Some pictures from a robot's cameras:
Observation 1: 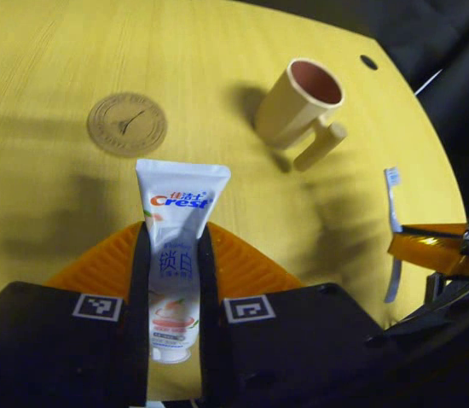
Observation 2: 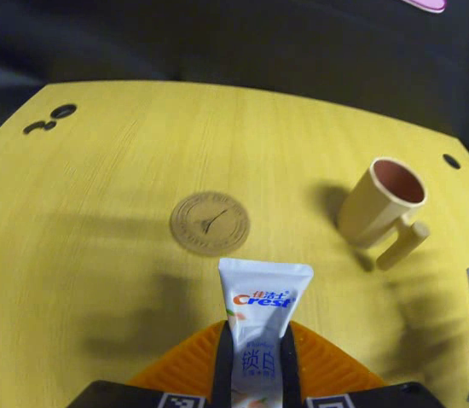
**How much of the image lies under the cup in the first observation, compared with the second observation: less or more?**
More.

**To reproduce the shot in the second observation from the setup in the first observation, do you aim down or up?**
Up.

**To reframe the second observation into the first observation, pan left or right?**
Right.

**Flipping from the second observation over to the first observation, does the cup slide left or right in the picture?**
Left.

